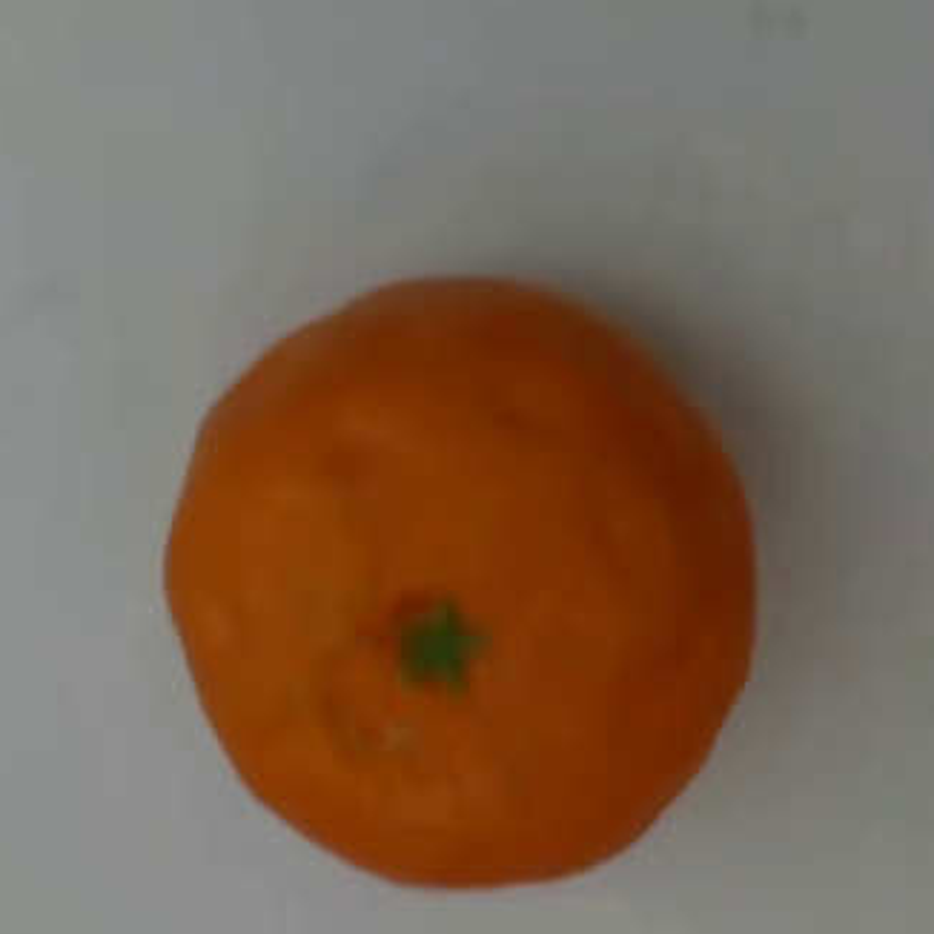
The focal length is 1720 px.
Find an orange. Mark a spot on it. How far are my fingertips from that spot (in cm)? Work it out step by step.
Where the fingertips would meet: at (417, 863), depth ≈ 12.0 cm
Orange: at (459, 571), depth ≈ 18.8 cm
Forward = object depth - fingertip depth = 18.8 - 12.0 = 6.8 cm
Right of the fingertips ≈ 0.7 cm
Down from the fingertips ≈ -1.4 cm
Total distance = √(forward² + right² + down²) = √(6.8² + 0.7² + (-1.4)²) = 7.0 cm
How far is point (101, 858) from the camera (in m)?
0.261
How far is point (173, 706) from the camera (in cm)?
25.7
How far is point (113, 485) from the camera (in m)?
0.255
